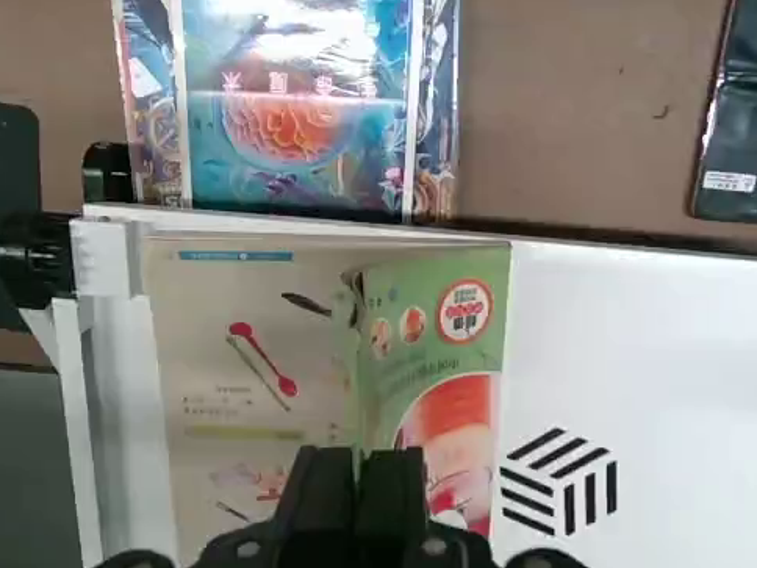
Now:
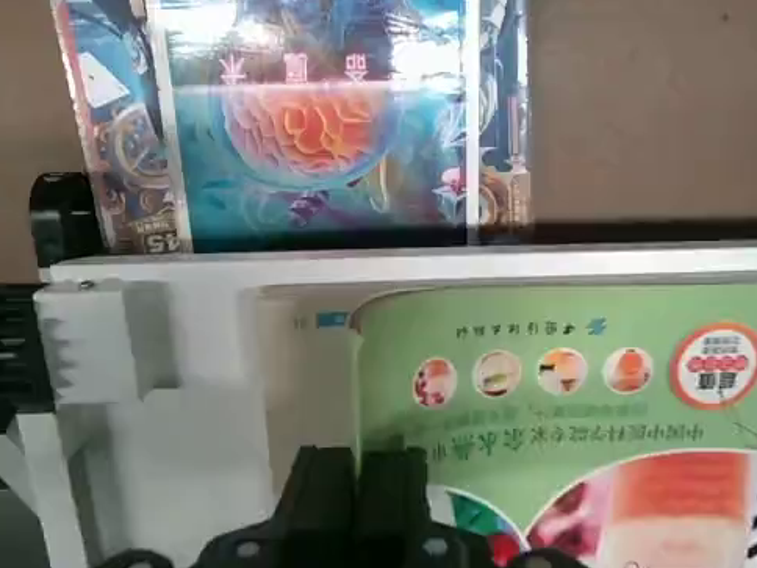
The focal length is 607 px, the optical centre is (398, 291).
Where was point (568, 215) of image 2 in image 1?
[486, 213]
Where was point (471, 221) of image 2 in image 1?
[405, 209]
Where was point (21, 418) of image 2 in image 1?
[54, 301]
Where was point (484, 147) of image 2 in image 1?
[420, 154]
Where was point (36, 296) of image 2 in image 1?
[71, 222]
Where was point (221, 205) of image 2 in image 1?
[215, 178]
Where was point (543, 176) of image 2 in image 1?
[466, 180]
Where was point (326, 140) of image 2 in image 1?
[297, 137]
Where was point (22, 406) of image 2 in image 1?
[57, 292]
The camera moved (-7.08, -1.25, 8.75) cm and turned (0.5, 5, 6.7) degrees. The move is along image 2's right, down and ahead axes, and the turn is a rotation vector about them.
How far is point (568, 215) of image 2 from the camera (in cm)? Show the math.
Same point in image 1: (486, 213)
Lens distortion: small
Without the rotation = (486, 213) rotated by (-0.5, -5, -6.7) degrees = (423, 212)
Disparity in x = 423 - 568 = -145 px
Pixels from centre = 423 - 398 = 25 px
Depth = (focal length × move right - pixels from centre × move ahead) / disparity = (607 × (-7.08) - 25 × 8.75) / (-145) = (-4297.56 - 218.75) / (-145) = -4516.31 / (-145) = 31.1 cm
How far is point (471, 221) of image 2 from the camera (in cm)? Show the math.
Same point in image 1: (405, 209)
Lens distortion: small
Without the rotation = (405, 209) rotated by (-0.5, -5, -6.7) degrees = (343, 217)
Disparity in x = 343 - 471 = -128 px
Pixels from centre = 343 - 398 = -55 px
Depth = (focal length × move right - pixels from centre × move ahead) / disparity = (607 × (-7.08) - (-55) × 8.75) / (-128) = (-4297.56 - (-481.25)) / (-128) = -3816.31 / (-128) = 29.8 cm
